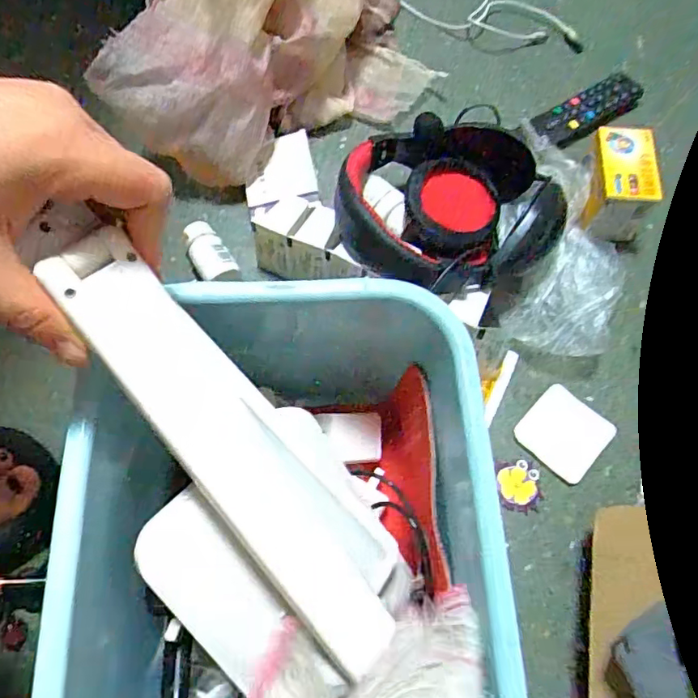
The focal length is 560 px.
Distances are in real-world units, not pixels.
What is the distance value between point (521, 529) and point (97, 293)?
346 millimetres

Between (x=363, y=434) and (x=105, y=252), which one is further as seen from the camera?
(x=363, y=434)

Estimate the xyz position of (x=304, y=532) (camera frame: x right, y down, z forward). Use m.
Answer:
(-0.024, 0.098, 0.297)

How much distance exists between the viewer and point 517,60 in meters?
0.620

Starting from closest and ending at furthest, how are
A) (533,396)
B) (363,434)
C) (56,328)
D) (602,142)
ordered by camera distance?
(56,328) < (363,434) < (533,396) < (602,142)

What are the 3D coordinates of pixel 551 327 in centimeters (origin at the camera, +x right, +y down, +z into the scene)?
(16.9, -1.8, 46.4)

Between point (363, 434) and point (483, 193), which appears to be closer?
point (363, 434)

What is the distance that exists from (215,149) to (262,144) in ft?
0.158

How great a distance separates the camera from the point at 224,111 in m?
0.479

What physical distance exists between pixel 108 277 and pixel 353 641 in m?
0.223

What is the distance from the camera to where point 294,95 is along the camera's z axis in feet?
1.752

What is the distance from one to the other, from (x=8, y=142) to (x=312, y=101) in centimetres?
40.5

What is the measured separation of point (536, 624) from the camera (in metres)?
0.398

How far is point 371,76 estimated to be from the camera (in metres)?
0.598

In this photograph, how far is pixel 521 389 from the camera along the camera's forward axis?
46.4cm

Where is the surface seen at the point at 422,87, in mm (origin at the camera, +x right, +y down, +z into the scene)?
(77, -275, 586)

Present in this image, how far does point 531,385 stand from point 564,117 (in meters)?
0.298

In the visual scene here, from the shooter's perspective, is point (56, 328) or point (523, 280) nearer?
point (56, 328)

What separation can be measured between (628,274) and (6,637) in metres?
0.558

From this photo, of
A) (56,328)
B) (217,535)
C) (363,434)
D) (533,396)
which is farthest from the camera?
(533,396)

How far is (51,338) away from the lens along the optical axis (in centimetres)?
22.5

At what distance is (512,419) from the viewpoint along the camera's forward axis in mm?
454

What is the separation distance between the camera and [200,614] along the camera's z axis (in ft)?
0.917
